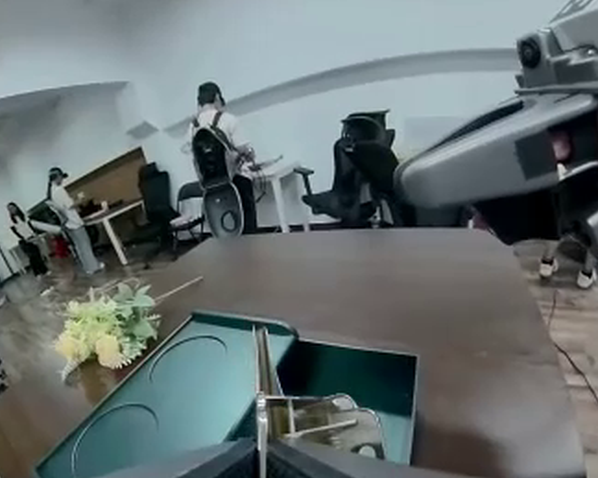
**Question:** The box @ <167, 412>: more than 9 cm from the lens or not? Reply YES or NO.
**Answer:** YES

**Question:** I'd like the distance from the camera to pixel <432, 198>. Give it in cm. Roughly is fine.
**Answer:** 14 cm.

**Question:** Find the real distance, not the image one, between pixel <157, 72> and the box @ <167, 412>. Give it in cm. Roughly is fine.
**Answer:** Around 340 cm.

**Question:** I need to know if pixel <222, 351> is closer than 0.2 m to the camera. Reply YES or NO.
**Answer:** NO

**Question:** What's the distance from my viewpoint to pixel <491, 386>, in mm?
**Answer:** Approximately 235 mm.

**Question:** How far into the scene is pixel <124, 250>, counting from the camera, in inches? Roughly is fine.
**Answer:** Depth: 146 in.

